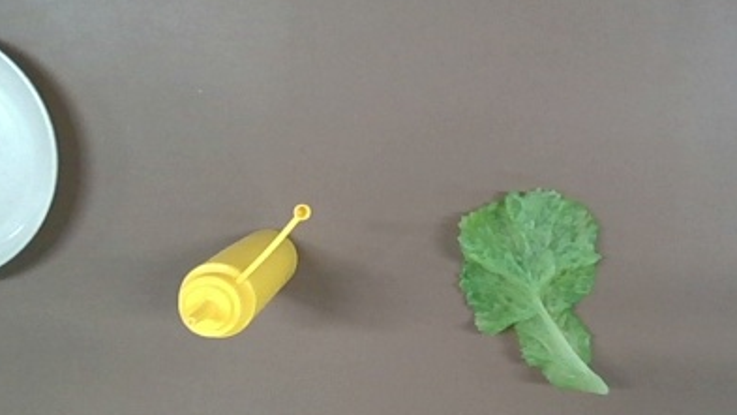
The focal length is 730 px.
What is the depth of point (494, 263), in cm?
56.2
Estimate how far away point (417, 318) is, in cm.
59.4
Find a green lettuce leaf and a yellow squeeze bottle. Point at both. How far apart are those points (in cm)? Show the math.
Green lettuce leaf: pixel (529, 252), depth ≈ 56.7 cm
Yellow squeeze bottle: pixel (233, 284), depth ≈ 43.6 cm
Offset across the image ≈ 19.3 cm
Depth offset = 56.7 - 43.6 = 13.1 cm
Total distance = sqrt(offset across the image^2 + depth offset^2) = sqrt(19.3^2 + 13.1^2) = 23.3 cm
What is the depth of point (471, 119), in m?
0.571
